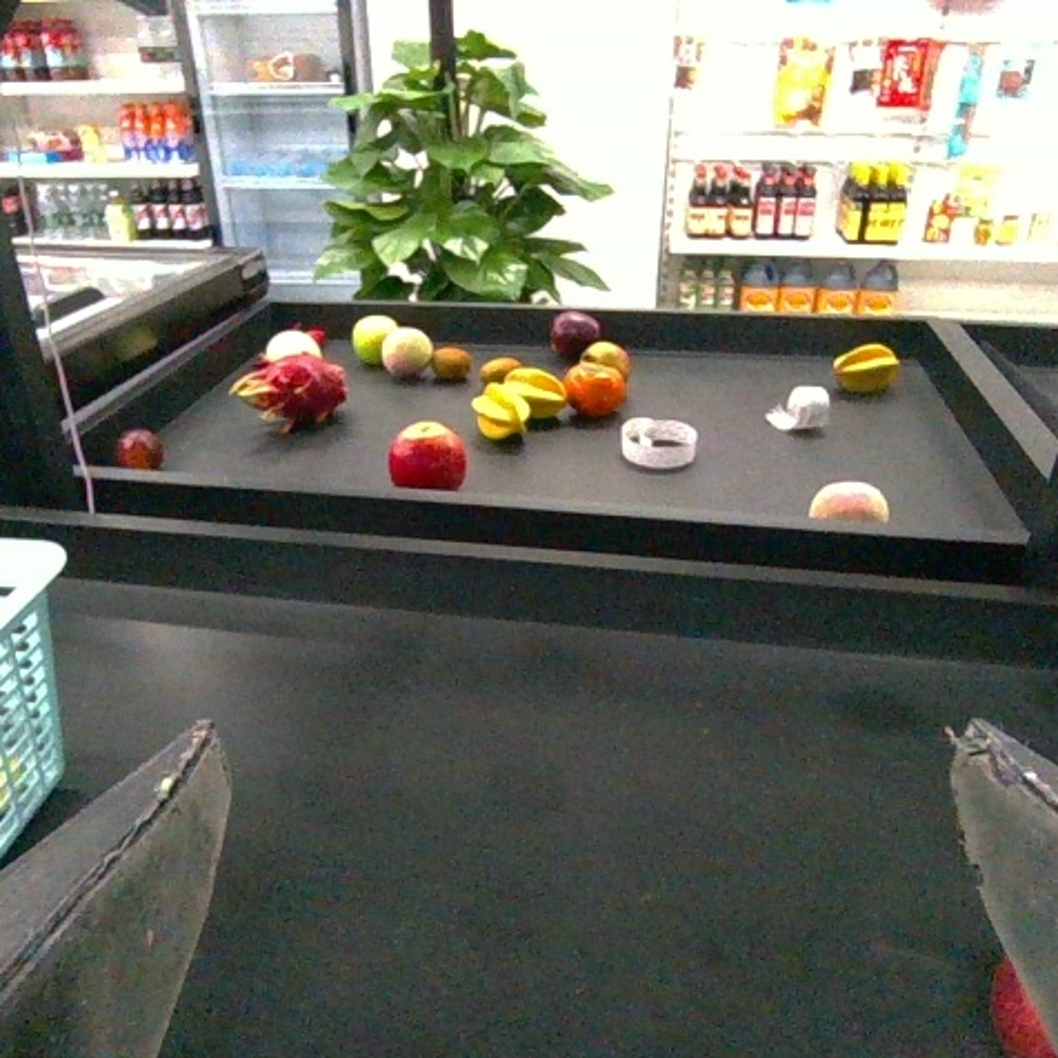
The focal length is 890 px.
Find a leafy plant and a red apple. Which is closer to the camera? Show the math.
Leafy plant: pixel (396, 232), depth ≈ 222.8 cm
Red apple: pixel (425, 454), depth ≈ 103.1 cm
Comparison: 103.1 < 222.8
Closer: red apple
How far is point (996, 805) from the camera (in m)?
0.09
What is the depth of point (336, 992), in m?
0.53
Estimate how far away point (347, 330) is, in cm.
155.5
